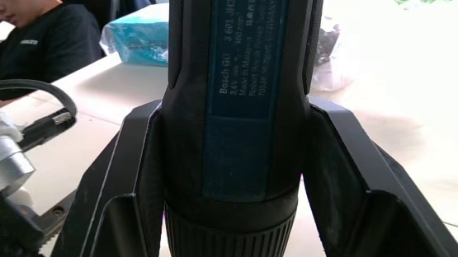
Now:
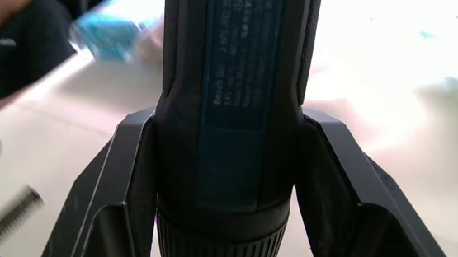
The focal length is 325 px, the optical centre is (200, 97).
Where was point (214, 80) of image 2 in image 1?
moved
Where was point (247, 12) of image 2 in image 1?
moved
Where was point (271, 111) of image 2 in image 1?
on the gripper
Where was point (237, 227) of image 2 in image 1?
on the gripper
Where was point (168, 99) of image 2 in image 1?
on the gripper
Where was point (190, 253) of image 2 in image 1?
on the gripper
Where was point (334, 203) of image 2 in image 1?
on the gripper
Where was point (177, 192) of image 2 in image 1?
on the gripper
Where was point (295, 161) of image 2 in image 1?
on the gripper
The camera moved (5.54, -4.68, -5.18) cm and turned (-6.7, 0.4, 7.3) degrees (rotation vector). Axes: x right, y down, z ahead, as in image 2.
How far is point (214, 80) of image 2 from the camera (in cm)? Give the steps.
Same point in image 1: it moved, so can't triangulate
Estimated depth ≈ 6.8 cm
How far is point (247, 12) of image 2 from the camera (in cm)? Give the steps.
Same point in image 1: it moved, so can't triangulate
Estimated depth ≈ 6.4 cm
